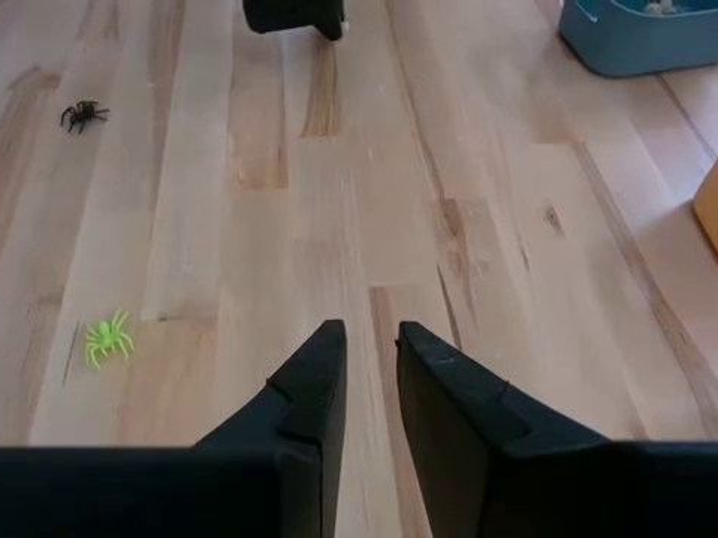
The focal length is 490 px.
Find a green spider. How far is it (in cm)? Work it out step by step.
Position in the image: (106, 336)
Edges: (87, 343), (127, 336)
Size in the image = sqrt((127 - 87)^2 + (343 - 336)^2) = 41 px
Physical size: about 2.1 cm
Depth = focal length * physical size / size in the image = 490 * 2.1 / 41 = 25.1 cm
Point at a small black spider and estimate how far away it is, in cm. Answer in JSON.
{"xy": [80, 112], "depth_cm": 36.2}
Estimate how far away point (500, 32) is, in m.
0.429
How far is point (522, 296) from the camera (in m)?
0.286
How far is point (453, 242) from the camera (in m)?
0.305
